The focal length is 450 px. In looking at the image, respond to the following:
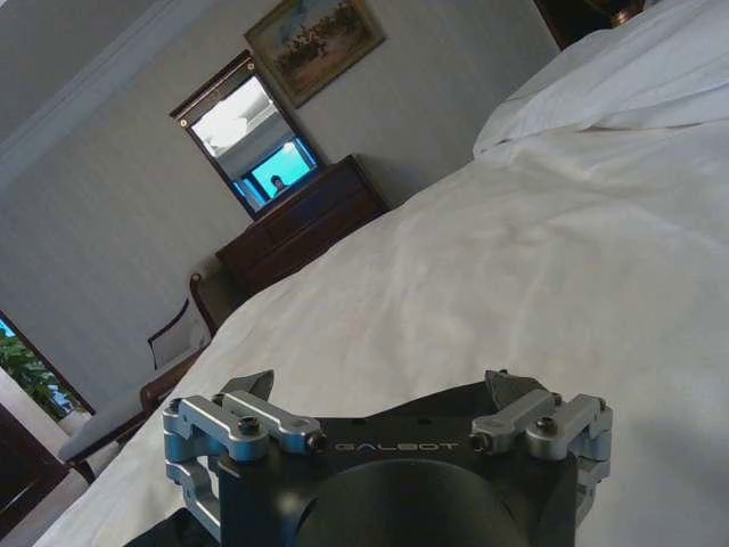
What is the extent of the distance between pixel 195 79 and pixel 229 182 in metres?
0.771

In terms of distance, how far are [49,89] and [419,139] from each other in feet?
8.565

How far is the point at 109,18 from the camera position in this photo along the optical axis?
2850 millimetres

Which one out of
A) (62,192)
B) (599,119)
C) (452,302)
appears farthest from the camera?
(62,192)

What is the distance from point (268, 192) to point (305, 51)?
3.375 feet

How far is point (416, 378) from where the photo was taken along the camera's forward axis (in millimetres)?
404

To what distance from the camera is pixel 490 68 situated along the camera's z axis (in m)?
3.108

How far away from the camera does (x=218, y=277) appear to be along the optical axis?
3111mm

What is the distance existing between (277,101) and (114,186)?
1.449m

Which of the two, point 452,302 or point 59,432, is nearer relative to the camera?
point 452,302

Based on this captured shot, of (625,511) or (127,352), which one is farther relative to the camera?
(127,352)

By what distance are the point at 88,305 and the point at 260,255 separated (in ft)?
5.885

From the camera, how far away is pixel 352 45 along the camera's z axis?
122.66 inches

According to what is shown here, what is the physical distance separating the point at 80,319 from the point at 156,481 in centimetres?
389.2

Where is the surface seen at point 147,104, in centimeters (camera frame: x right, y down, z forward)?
(-157.2, -128.6, 328.5)

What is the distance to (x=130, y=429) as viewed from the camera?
3.210 m

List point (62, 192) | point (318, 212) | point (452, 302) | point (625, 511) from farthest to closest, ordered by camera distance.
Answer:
point (62, 192) > point (318, 212) > point (452, 302) > point (625, 511)

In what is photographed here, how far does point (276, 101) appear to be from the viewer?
3.230 metres

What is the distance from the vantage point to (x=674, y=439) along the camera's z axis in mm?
215

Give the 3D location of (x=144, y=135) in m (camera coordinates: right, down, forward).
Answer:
(-1.625, -1.076, 3.346)

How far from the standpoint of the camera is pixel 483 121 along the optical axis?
3190 mm

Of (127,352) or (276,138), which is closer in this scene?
(276,138)

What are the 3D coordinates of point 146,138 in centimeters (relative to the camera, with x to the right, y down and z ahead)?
(-161.1, -105.2, 335.3)
